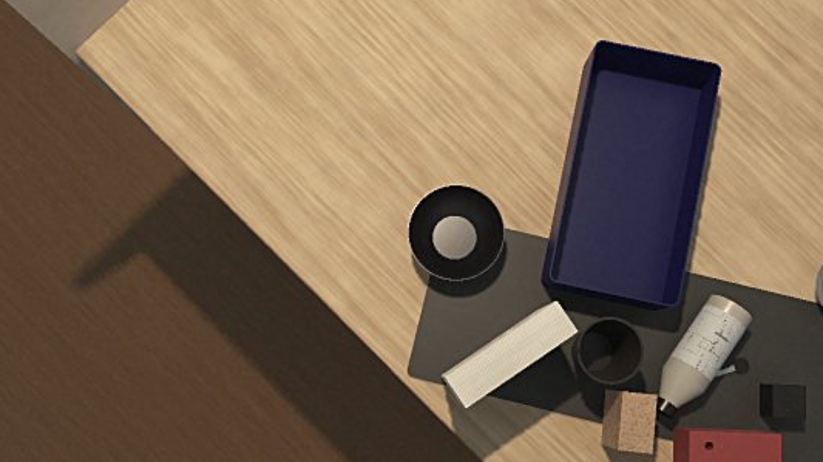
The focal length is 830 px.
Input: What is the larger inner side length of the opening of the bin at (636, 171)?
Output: 29 cm
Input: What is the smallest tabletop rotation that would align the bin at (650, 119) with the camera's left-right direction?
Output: 78 deg
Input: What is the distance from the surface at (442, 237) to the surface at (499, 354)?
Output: 21 cm
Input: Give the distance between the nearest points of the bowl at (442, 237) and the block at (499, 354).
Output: 7 cm
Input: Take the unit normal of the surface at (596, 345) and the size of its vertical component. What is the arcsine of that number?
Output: 89 deg
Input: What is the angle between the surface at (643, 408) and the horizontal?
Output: 0 deg
